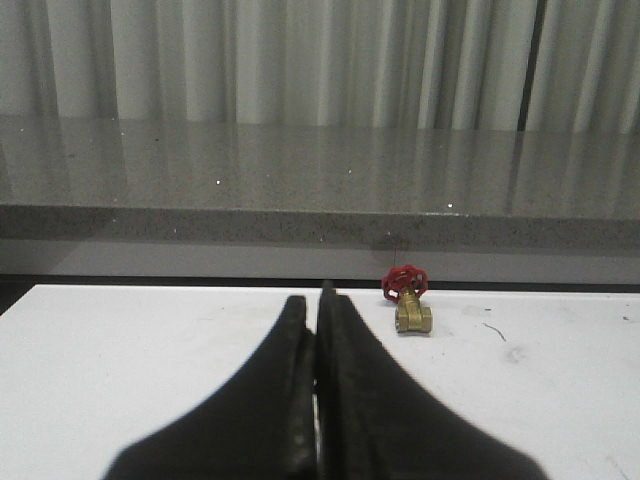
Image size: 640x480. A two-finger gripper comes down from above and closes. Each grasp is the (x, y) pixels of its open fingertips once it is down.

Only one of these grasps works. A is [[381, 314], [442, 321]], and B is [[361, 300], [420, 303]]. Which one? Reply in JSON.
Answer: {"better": "A", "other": "slips"}

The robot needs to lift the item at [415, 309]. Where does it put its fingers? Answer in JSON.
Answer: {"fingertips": [[376, 311], [449, 321]]}

